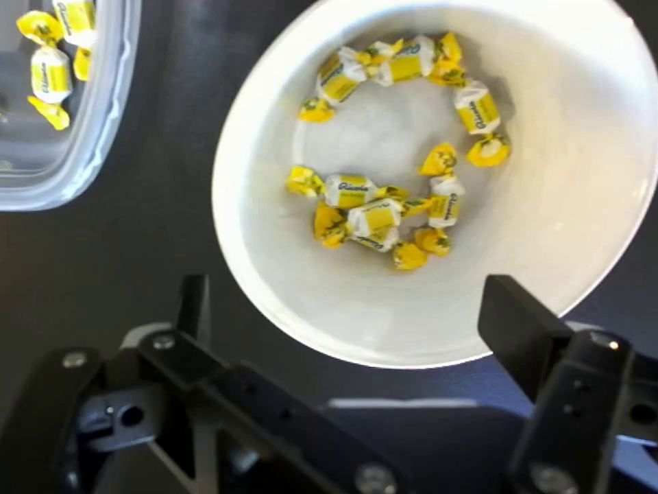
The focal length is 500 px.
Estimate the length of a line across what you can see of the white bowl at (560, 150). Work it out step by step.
Actual span ≈ 15.9 cm
Edges: (212, 184), (656, 184)
Span in pixels = 656 - 212 = 444 px
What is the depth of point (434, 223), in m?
0.250
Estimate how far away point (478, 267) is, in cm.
23.4
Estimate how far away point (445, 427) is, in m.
0.090
